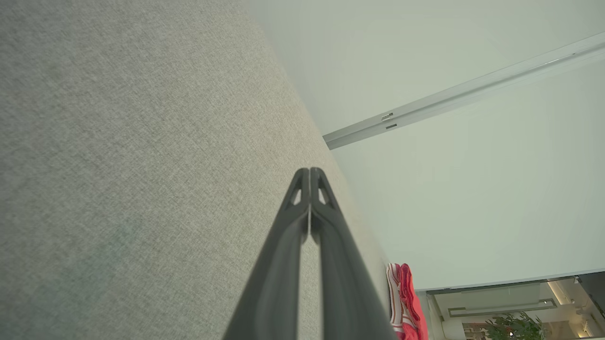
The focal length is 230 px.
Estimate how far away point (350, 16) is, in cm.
53.9
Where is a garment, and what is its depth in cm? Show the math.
Pixel: (398, 279)
Opposite edges: (391, 306), (417, 299)
Size in pixels = sqrt((417 - 391)^2 + (306 - 299)^2) = 27 px
Real size ≈ 5.6 cm
Distance from the camera = focal length * real size / size in pixels = 230 * 5.6 / 27 = 47.7 cm
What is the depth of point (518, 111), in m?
0.569
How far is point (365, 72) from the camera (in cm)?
61.8
